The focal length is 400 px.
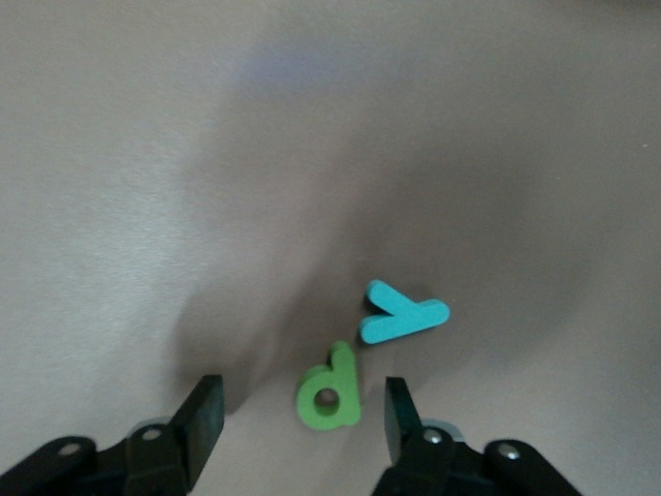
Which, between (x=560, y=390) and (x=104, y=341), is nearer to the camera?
(x=104, y=341)

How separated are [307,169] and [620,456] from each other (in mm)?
190

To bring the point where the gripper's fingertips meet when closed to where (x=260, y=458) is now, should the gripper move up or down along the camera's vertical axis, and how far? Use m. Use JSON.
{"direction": "down", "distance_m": 0.025}

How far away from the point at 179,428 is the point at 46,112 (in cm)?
11.5

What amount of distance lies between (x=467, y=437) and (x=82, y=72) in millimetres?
204

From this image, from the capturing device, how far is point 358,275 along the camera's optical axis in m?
0.155

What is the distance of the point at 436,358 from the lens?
0.164 meters

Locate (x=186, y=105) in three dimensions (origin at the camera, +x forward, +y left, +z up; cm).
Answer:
(14.0, 5.2, 5.1)

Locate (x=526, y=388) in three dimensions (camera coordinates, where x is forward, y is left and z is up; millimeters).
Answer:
(170, -83, -59)

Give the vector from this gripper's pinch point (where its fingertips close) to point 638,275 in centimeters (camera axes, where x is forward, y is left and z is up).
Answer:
(0.5, -14.1, 4.9)

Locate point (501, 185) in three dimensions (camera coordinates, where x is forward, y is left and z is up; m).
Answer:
(0.156, -0.066, 0.025)

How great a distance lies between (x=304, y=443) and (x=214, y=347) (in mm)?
55

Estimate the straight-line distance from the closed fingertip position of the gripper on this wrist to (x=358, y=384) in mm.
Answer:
22

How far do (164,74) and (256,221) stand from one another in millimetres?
60

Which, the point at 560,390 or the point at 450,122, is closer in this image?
the point at 450,122

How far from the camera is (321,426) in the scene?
0.155 metres

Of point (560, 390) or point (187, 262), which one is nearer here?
point (187, 262)

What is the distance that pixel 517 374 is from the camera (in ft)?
0.554

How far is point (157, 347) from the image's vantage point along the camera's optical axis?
5.94 inches

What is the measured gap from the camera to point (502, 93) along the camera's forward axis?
15.1cm

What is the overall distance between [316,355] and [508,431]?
0.092 meters

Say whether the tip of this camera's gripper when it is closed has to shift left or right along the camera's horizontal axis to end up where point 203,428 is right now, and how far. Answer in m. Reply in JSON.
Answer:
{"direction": "left", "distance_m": 0.032}

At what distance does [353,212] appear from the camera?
15.2 centimetres

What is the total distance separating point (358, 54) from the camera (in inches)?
5.67

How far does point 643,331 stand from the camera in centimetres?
17.3
